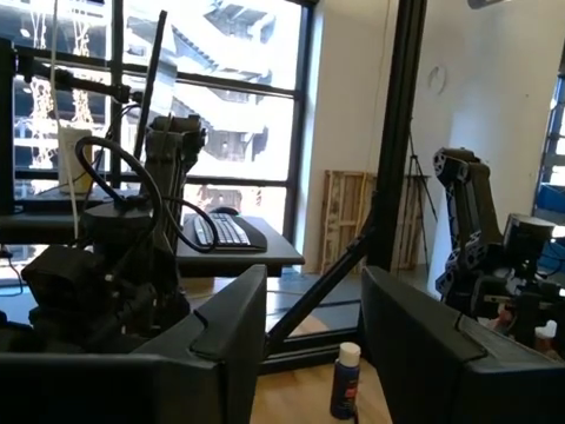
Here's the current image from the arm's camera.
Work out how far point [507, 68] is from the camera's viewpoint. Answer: 2.97 meters
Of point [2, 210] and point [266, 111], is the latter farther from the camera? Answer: yes
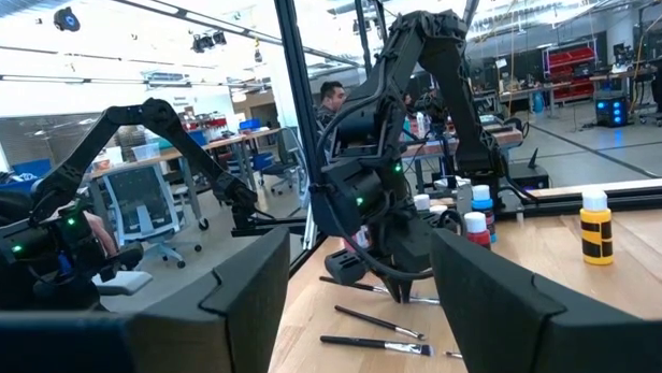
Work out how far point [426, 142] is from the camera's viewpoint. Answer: 2.02 meters
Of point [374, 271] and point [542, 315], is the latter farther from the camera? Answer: no
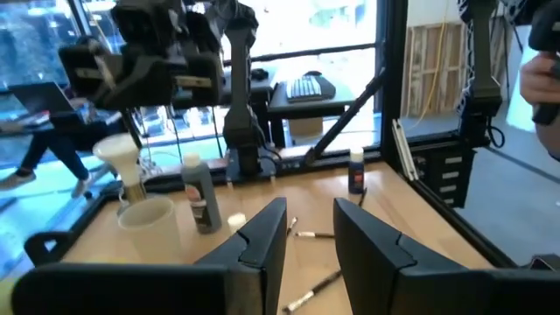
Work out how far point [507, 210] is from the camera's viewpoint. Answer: 1.77 meters
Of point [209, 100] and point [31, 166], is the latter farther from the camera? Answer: yes
